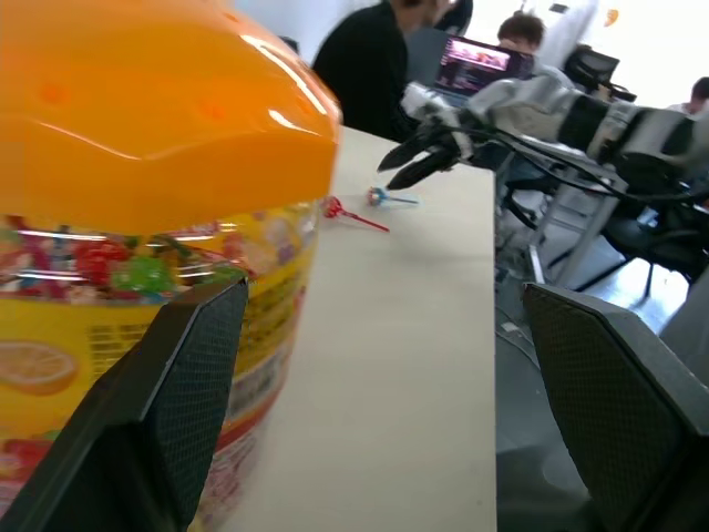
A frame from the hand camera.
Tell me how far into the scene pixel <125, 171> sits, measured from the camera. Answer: 8 cm.
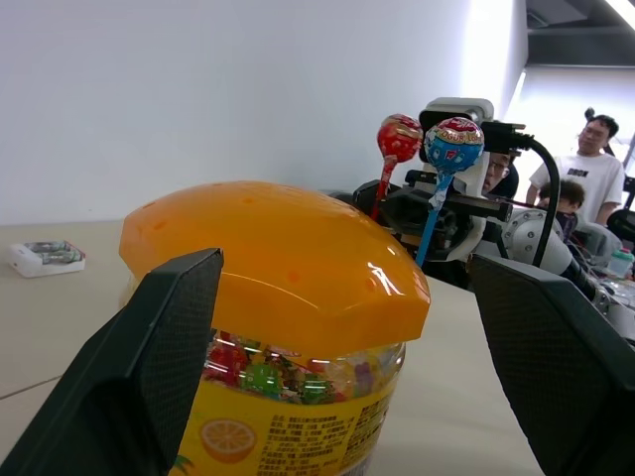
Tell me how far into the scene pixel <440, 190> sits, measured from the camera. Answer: 20 cm.
